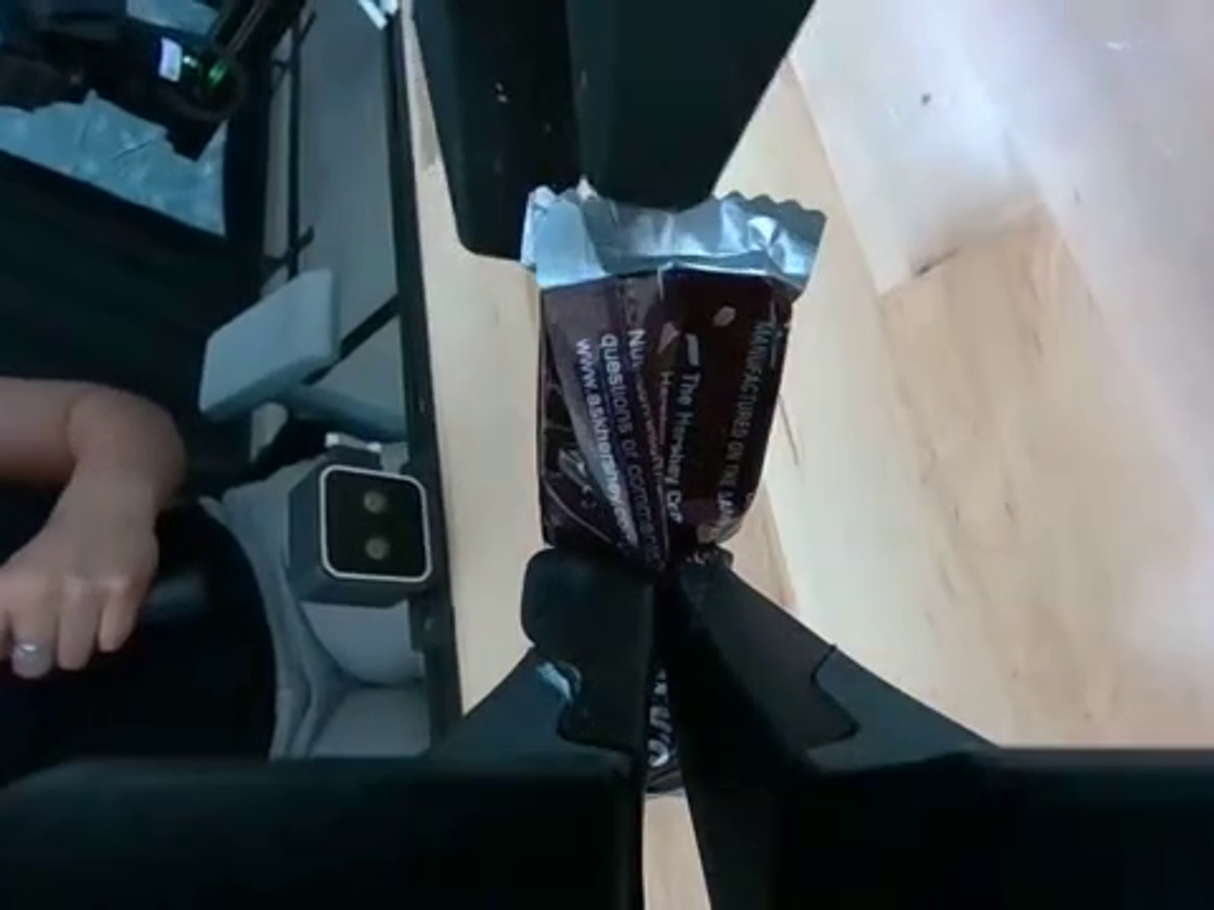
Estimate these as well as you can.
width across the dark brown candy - 2.6 cm
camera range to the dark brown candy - 8.7 cm
